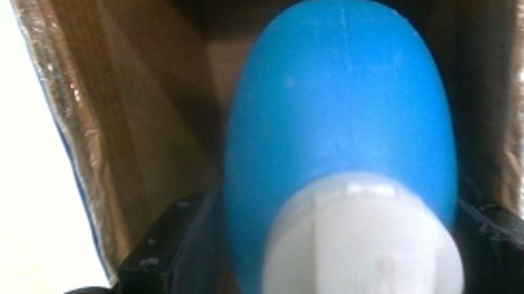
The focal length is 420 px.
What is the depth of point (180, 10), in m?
0.187
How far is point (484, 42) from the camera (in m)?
0.094
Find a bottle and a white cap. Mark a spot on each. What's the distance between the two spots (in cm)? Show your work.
Bottle: pixel (339, 170), depth ≈ 7.0 cm
White cap: pixel (362, 270), depth ≈ 6.1 cm
Difference across the image ≈ 1.5 cm
Depth difference = 7.0 − 6.1 = 0.9 cm
Straight-line distance = √(difference across the image² + depth difference²) = √(1.5² + 0.9²) = 1.7 cm
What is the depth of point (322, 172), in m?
0.070
